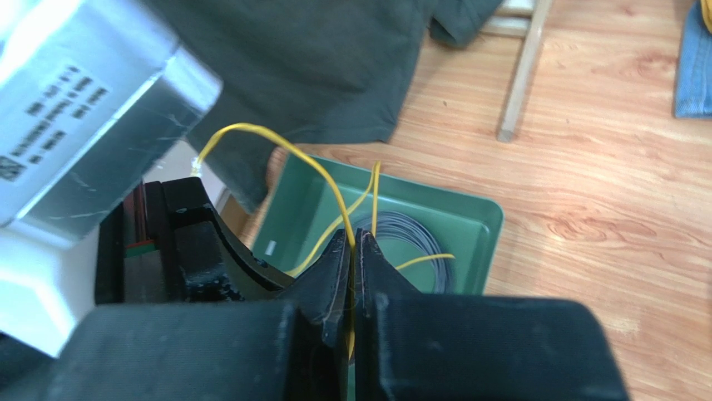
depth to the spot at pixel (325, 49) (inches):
12.2
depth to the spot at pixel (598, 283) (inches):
11.8
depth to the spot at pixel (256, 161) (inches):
14.2
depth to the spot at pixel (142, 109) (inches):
2.6
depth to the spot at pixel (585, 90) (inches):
14.2
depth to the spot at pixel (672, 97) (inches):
13.3
